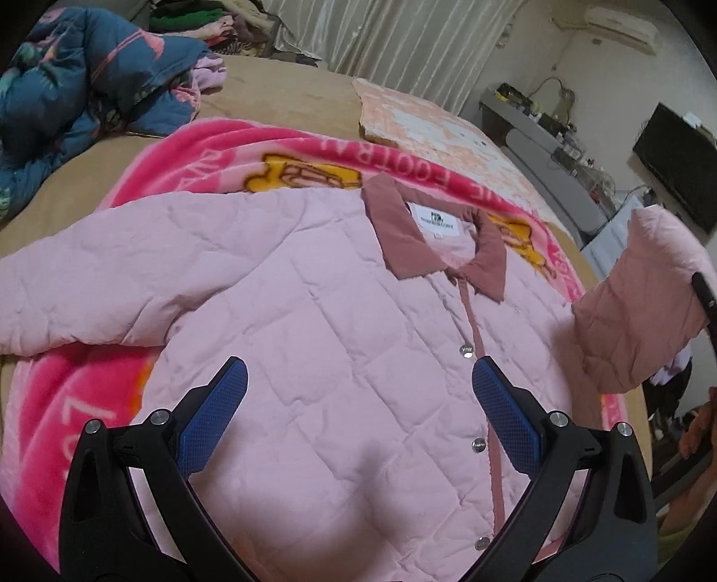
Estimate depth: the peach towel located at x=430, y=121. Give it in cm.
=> about 95.9cm
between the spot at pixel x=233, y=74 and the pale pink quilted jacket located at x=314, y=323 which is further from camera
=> the spot at pixel x=233, y=74
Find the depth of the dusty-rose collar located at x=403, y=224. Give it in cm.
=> about 33.3cm
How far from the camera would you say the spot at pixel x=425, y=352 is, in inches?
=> about 9.8in
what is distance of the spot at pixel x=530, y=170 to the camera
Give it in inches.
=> about 62.5in
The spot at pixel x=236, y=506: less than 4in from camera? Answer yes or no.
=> no
